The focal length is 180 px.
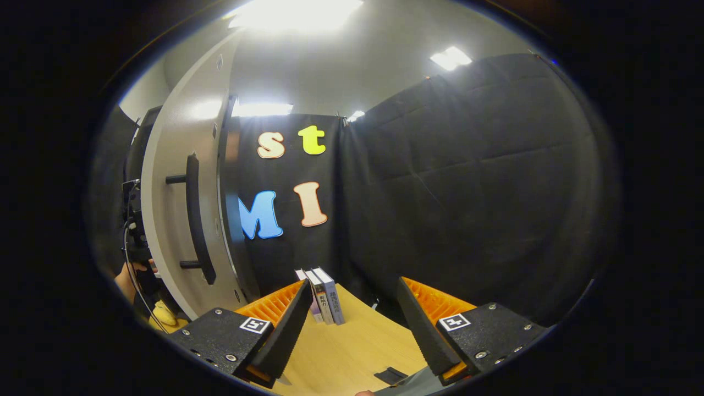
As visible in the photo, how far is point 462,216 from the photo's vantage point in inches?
24.04

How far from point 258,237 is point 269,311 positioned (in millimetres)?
936

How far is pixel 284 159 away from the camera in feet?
3.396

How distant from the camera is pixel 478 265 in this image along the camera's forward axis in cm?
53.5

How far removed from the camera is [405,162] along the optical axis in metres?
0.836

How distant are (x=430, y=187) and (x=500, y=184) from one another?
322 millimetres

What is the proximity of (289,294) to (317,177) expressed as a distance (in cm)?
104.9

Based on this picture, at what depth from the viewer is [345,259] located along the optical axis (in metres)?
1.082

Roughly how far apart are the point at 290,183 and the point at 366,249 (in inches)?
25.34

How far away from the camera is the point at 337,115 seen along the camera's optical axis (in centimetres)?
131.8

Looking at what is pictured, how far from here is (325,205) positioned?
3.580 ft

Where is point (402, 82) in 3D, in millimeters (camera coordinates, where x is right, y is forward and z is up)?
(729, 1884, 1949)

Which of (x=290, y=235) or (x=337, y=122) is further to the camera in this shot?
(x=337, y=122)

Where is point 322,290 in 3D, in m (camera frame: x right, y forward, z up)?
(-0.102, 0.510, -0.338)

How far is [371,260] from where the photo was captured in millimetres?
951

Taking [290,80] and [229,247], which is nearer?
[229,247]

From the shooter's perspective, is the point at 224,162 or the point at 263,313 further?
the point at 224,162
